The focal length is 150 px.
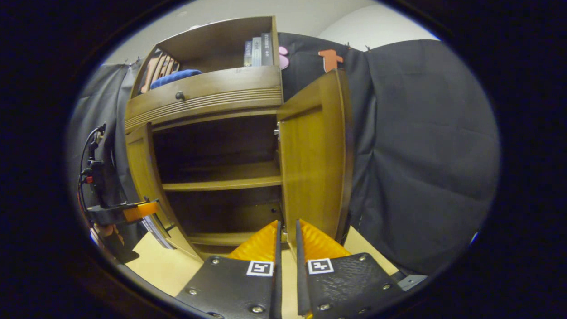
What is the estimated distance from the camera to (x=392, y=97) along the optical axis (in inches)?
24.89

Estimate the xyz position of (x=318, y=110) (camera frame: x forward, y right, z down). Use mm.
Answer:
(151, 39, -62)

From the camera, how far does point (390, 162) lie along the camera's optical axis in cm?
75.6

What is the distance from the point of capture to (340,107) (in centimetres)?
11.3

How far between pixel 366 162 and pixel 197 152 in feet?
3.533

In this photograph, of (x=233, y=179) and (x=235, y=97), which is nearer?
(x=235, y=97)

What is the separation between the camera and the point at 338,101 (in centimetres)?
11.4

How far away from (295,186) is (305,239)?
19.4cm

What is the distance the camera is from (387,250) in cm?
74.6

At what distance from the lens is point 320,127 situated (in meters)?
0.156

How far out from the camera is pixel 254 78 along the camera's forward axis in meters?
0.326

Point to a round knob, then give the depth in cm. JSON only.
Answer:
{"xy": [180, 95], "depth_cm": 27.3}

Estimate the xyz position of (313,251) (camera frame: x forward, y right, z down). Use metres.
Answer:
(0.081, 0.021, 0.073)

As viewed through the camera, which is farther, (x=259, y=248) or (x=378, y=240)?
(x=378, y=240)

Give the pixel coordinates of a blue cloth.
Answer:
(175, 77)

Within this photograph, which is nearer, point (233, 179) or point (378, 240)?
point (233, 179)

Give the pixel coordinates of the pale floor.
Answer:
(166,267)

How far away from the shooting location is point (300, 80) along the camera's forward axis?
2.486 ft

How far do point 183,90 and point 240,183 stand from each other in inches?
13.91

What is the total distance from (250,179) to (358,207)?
40.93 inches
